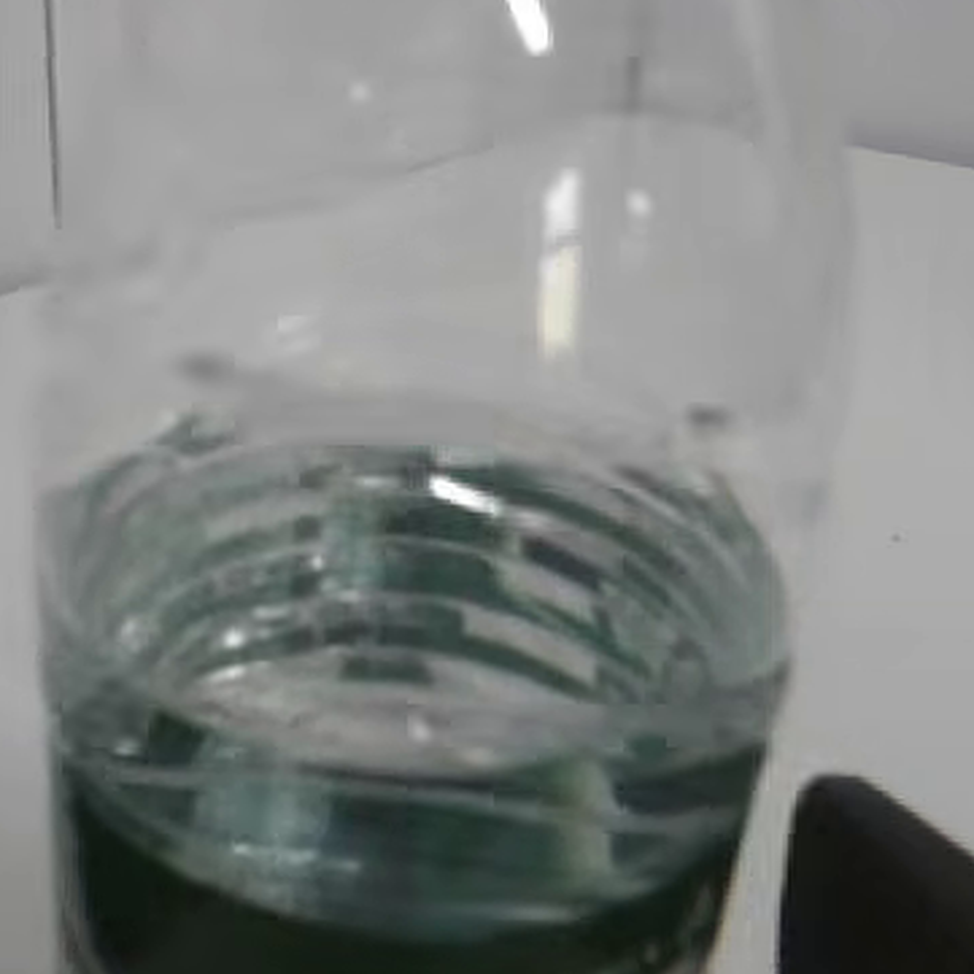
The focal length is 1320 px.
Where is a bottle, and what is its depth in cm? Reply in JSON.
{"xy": [443, 327], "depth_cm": 42.3}
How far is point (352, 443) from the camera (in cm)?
33.9
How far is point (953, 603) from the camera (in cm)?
27.9
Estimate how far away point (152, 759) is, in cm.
9.1
